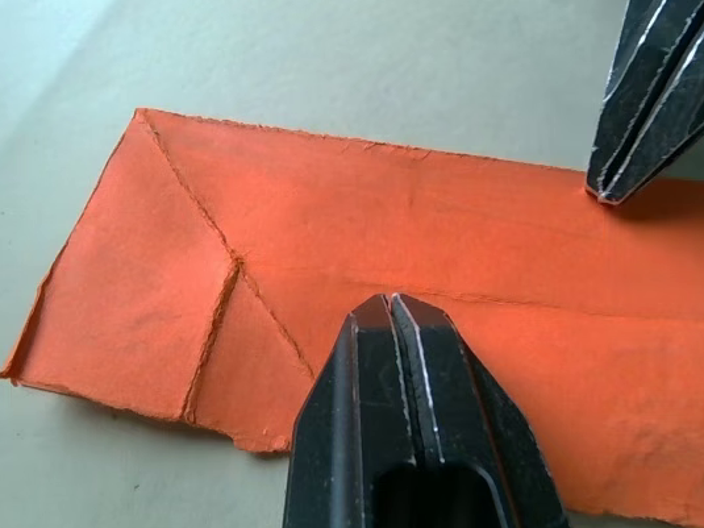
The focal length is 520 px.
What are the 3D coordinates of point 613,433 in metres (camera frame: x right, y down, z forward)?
(0.046, 0.030, 0.089)

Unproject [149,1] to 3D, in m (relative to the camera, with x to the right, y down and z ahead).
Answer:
(-0.062, -0.080, 0.160)

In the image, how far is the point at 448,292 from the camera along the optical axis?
0.11 metres

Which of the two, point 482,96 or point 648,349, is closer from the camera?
point 648,349

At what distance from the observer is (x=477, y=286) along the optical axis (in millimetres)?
107

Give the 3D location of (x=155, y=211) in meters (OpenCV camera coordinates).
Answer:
(-0.044, -0.012, 0.116)

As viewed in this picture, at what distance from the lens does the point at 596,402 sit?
92 mm

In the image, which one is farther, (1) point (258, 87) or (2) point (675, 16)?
(1) point (258, 87)

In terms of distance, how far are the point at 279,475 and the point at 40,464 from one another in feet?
0.15

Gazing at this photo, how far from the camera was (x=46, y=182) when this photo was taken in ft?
0.42

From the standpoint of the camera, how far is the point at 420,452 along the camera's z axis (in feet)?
0.19

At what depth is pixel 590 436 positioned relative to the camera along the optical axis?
0.09 metres

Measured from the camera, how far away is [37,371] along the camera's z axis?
0.316 ft

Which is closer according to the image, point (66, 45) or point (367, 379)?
point (367, 379)

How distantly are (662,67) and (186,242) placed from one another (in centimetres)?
10.1

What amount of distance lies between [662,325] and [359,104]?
0.09 meters

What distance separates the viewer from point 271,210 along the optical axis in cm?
11.7

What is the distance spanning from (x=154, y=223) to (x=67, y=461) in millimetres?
51

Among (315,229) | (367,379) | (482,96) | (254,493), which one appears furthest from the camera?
(482,96)

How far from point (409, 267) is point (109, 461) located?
0.07 m

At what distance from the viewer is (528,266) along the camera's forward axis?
0.11 meters

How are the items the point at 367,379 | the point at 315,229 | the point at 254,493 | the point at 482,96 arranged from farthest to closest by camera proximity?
1. the point at 482,96
2. the point at 315,229
3. the point at 254,493
4. the point at 367,379
